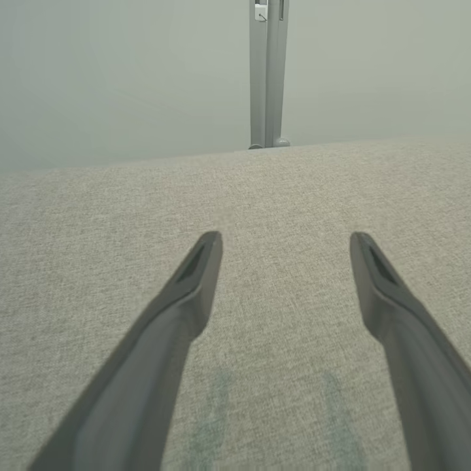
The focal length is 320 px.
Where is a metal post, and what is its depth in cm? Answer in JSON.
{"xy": [267, 71], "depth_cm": 58.5}
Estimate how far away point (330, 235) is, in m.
0.212
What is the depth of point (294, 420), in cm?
12.4
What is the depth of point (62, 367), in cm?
13.2
